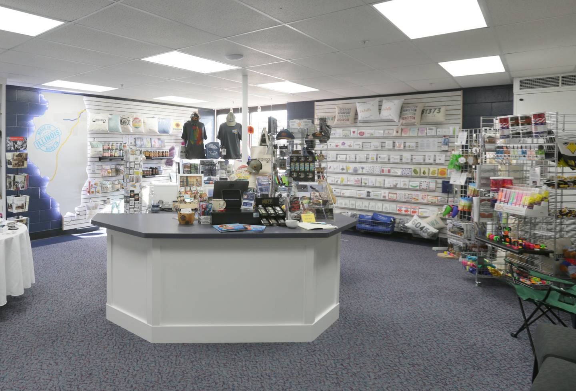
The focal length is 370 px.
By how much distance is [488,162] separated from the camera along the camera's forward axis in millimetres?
5301

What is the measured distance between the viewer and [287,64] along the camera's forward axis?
5.13m

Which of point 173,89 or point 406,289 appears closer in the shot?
point 406,289

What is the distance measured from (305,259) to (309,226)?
30cm

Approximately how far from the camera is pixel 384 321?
371 cm

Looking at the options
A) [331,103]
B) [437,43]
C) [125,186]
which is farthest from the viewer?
[331,103]

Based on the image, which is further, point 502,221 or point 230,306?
point 502,221

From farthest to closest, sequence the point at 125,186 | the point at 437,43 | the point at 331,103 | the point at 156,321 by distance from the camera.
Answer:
the point at 331,103 → the point at 125,186 → the point at 437,43 → the point at 156,321

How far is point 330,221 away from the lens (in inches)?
139

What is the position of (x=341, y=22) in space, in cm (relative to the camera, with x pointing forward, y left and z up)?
(352, -51, 163)

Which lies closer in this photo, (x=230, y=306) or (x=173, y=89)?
(x=230, y=306)

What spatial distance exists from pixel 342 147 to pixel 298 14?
502 cm

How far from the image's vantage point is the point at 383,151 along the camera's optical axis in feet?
25.3

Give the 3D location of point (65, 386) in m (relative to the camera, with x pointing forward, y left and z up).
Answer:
(2.56, 1.53, -1.31)

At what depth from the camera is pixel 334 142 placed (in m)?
8.27

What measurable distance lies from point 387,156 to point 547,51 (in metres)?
3.53

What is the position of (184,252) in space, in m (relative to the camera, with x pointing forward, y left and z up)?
(3.14, 0.88, -0.48)

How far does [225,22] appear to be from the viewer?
11.6ft

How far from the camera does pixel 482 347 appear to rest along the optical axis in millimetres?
3223

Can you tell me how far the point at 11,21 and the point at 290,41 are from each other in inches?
107

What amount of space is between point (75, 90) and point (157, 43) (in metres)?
4.23

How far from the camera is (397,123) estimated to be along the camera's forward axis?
7496 millimetres

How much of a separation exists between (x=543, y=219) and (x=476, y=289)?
3.76 feet
